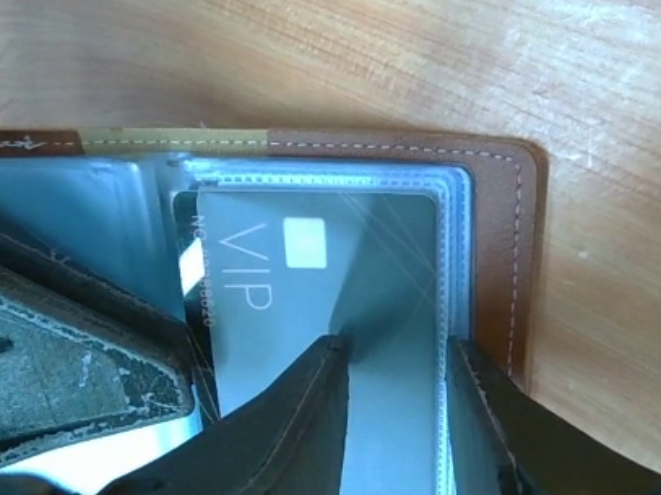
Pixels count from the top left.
the surface at (491, 177) depth (from camera) (inches): 5
direct distance the surface at (384, 215)–the surface at (629, 77) (inches): 2
camera depth of the surface at (371, 252) (inches): 6
farther object (the surface at (127, 106) | the surface at (629, 77)): surface at (127, 106)
